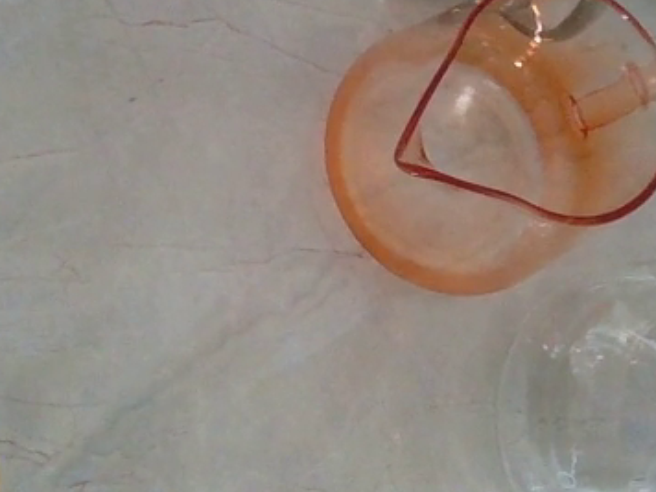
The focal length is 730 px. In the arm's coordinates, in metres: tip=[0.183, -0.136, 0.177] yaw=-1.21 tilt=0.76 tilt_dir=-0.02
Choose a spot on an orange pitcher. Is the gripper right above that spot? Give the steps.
Orange pitcher: pixel (498, 129)
Spot straight below the gripper: (192, 395)
Offset right in the image ≈ 0.119 m
Offset up in the image ≈ 0.102 m
Image right, in the arm's axes = (cos(yaw), sin(yaw)) = (cos(-1.21), sin(-1.21)) = (0.353, -0.936)
Image up, in the arm's axes = (-sin(yaw), cos(yaw)) = (0.936, 0.353)
Move = offset right * image right + offset up * image up = 0.119 * (0.353, -0.936) + 0.102 * (0.936, 0.353) = (0.137, -0.075) m
New position = tip + move = (0.183, -0.136) + (0.137, -0.075) = (0.320, -0.211) m
Distance to move = sqrt(0.137^2 + (-0.075)^2) = 0.156 m
Lined up (within 0.02 m)? 0.156 >= 0.02, so no
